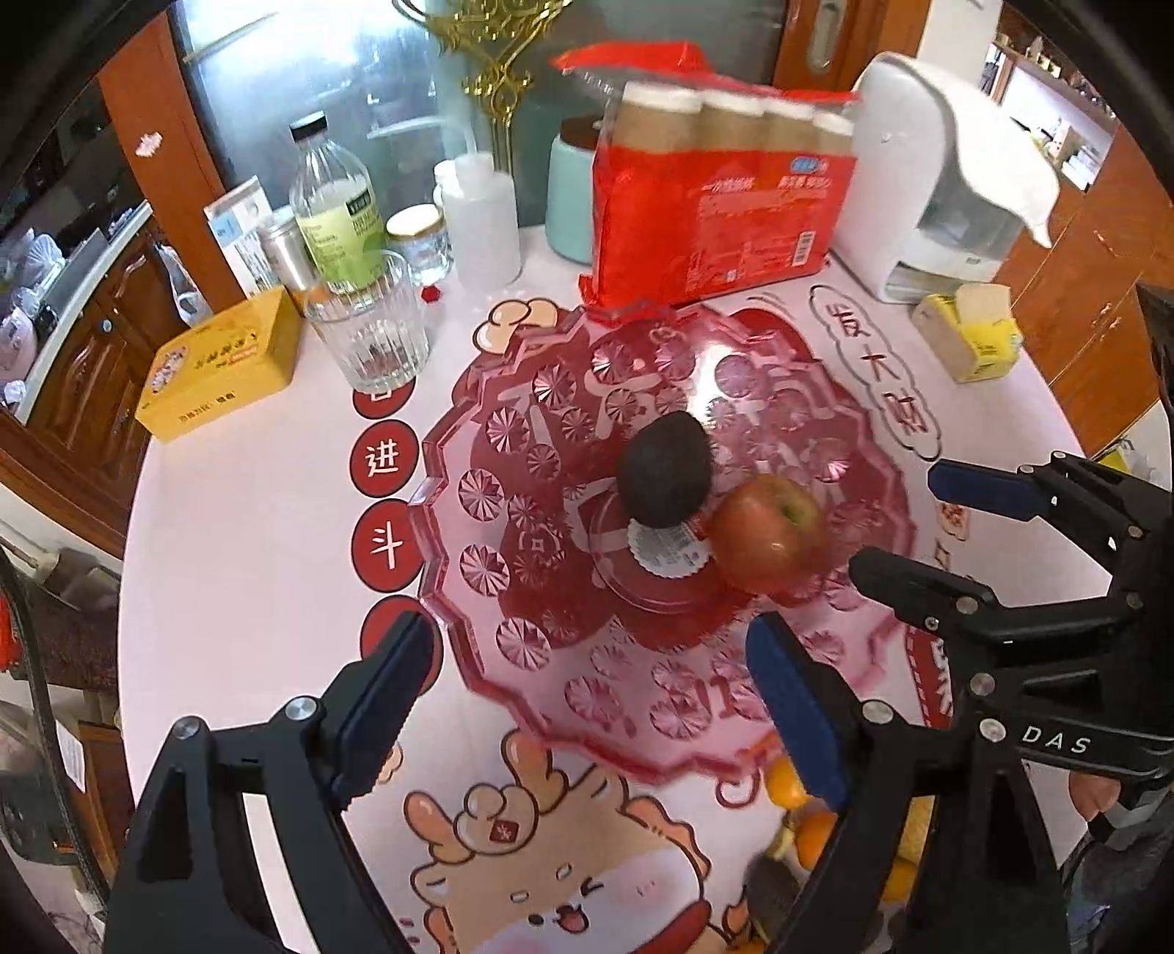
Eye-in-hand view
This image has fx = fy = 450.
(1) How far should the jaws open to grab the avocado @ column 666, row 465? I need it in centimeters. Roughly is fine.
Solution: 6 cm
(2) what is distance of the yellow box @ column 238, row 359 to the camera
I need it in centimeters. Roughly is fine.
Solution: 28 cm
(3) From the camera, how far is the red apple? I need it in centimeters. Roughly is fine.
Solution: 21 cm
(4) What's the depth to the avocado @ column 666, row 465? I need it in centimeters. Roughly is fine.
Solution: 23 cm
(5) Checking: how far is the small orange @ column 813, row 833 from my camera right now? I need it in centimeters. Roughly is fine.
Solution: 18 cm
